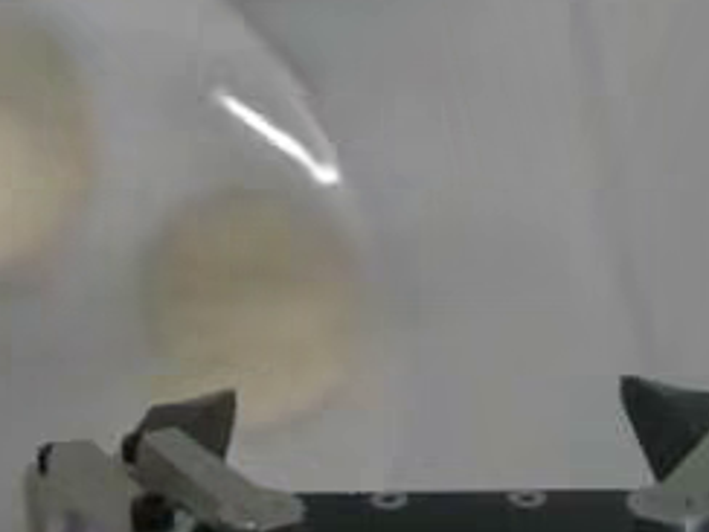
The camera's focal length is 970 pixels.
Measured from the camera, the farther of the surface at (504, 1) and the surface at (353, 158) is the surface at (504, 1).
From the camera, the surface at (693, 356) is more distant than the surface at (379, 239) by 3.3 inches.
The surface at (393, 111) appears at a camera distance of 17.7 inches.
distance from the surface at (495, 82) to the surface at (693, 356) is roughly 7.1 inches
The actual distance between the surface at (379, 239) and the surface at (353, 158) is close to 1.5 inches.
